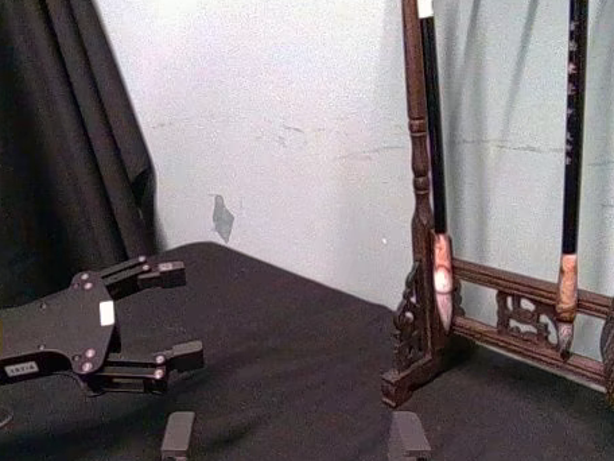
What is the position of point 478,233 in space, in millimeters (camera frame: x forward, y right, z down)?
(433, 136, 3)

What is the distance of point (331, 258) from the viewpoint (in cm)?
60.1

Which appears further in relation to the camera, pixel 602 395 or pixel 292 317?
pixel 292 317

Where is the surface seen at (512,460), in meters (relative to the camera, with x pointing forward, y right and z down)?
(0.337, 0.130, 0.146)

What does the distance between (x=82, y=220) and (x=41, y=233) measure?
7.4 centimetres

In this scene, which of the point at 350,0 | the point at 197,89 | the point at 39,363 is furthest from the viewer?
the point at 197,89

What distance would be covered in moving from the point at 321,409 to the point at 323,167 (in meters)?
0.254

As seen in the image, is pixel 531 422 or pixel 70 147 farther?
pixel 70 147

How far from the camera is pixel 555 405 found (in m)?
0.379

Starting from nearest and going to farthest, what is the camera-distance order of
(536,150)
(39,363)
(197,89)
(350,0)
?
(39,363) → (536,150) → (350,0) → (197,89)

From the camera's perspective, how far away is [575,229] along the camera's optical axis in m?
0.294

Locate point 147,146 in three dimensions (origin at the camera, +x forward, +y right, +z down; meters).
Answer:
(0.917, -0.279, -0.147)

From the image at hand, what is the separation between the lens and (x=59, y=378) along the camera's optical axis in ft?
1.680

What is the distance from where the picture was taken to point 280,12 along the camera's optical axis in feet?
1.754

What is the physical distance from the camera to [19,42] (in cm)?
81.9

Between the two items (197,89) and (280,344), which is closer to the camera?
(280,344)

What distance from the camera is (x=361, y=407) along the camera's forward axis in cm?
40.7

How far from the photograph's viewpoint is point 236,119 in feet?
2.178

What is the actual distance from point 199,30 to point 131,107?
29.8 cm

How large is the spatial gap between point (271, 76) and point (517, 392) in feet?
1.287

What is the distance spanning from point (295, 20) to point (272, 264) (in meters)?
0.309

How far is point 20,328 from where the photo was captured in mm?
312

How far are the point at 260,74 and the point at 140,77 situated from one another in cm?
33.7
